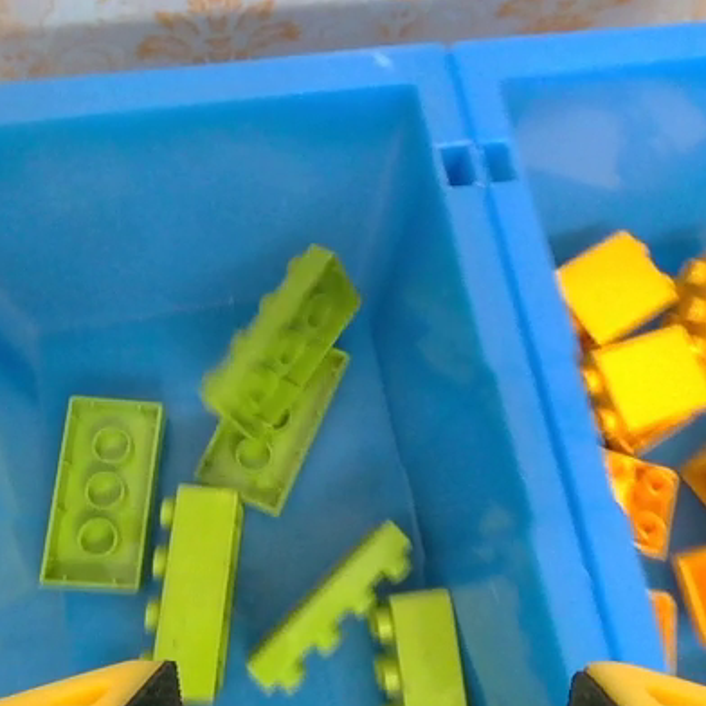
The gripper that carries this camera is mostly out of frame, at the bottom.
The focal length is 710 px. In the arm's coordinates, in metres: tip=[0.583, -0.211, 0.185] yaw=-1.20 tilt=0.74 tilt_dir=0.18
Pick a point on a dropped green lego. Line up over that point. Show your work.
Dropped green lego: pixel (276, 357)
Where the gripper would land: (310, 660)
Error right in the picture ≈ -0.013 m
Error up in the picture ≈ 0.097 m
Picture right, in the arm's axes = (cos(yaw), sin(yaw)) = (cos(-1.20), sin(-1.20)) = (0.362, -0.932)
Picture up, in the arm's axes = (-sin(yaw), cos(yaw)) = (0.932, 0.362)
Move = error right * picture right + error up * picture up = -0.013 * (0.362, -0.932) + 0.097 * (0.932, 0.362) = (0.086, 0.047) m
Goal = tip + move = (0.583, -0.211) + (0.086, 0.047) = (0.669, -0.164) m
Length of the move = sqrt(0.086^2 + 0.047^2) = 0.098 m
Lined up before moving (within 0.02 m)? 0.098 >= 0.02, so no
